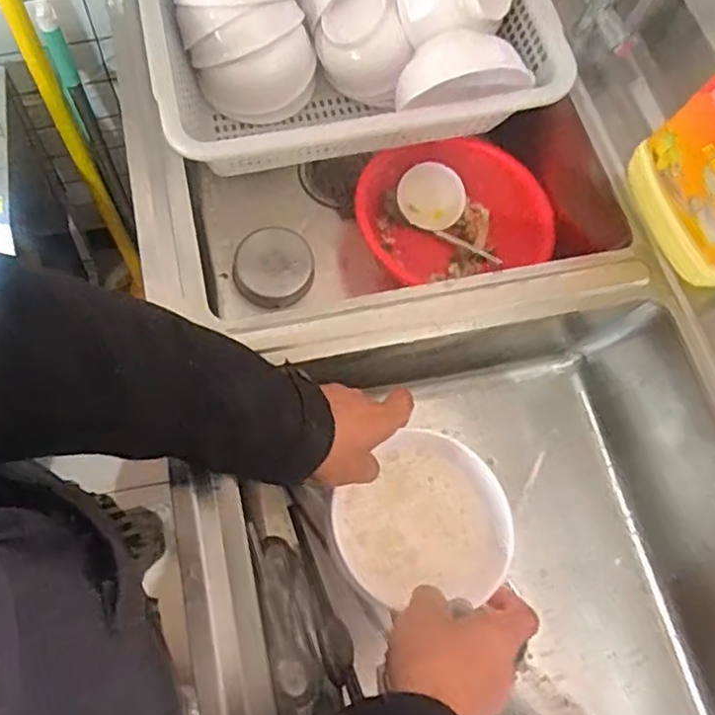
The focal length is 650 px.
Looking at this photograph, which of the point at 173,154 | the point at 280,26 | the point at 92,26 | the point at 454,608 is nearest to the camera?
the point at 454,608

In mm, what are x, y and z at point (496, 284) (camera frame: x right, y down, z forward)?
(121, -72, 633)

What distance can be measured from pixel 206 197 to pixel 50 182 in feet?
2.21

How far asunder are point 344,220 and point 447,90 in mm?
238

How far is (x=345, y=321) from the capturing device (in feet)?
1.98

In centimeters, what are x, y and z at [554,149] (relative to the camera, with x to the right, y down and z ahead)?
(22.0, -24.7, 78.6)

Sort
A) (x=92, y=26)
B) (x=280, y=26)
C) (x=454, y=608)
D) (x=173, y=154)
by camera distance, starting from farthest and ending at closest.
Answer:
1. (x=92, y=26)
2. (x=280, y=26)
3. (x=173, y=154)
4. (x=454, y=608)

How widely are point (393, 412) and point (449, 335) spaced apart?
9.9 centimetres

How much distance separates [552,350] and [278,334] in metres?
0.37

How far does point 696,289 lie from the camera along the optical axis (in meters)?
0.68

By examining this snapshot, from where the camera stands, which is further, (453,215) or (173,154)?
(453,215)

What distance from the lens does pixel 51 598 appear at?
0.34 meters

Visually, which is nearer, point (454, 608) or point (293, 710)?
point (454, 608)

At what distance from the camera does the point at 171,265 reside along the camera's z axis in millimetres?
612

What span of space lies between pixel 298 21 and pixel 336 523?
1.806 ft

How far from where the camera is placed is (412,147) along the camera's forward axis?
0.79 metres

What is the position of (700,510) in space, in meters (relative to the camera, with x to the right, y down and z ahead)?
(0.312, 0.135, 0.714)

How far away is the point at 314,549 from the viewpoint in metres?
0.75

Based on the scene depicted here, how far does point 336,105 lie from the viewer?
81.2 cm

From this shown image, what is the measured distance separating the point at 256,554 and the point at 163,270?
31.8cm

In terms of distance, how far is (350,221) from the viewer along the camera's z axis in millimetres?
869

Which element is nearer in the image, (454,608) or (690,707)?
(454,608)

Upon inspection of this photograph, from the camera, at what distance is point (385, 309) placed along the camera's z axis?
61.0 centimetres
